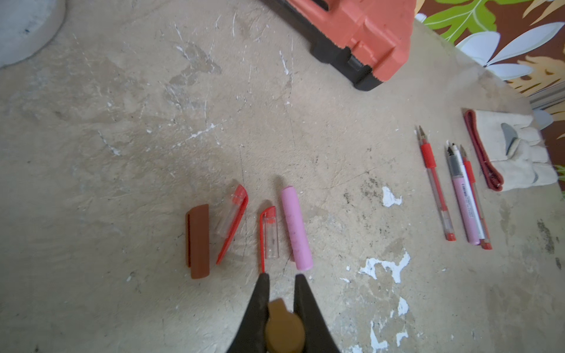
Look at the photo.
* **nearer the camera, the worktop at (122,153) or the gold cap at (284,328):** The gold cap.
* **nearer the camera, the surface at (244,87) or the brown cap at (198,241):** The brown cap at (198,241).
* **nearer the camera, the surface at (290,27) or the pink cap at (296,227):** The pink cap at (296,227).
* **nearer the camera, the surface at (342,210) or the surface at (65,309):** The surface at (65,309).
